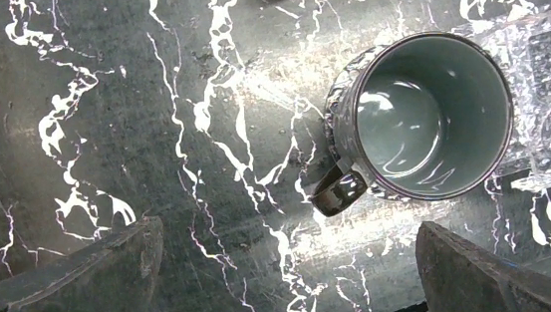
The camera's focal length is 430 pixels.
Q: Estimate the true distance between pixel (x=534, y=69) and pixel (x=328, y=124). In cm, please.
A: 13.5 cm
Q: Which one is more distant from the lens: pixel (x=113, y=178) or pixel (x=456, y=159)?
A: pixel (x=113, y=178)
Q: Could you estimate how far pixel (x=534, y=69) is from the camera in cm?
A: 23.8 cm
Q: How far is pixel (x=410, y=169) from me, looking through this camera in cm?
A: 31.3 cm
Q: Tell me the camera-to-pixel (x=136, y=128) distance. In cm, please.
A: 31.2 cm
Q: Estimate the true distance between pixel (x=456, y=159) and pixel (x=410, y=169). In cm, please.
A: 4.7 cm
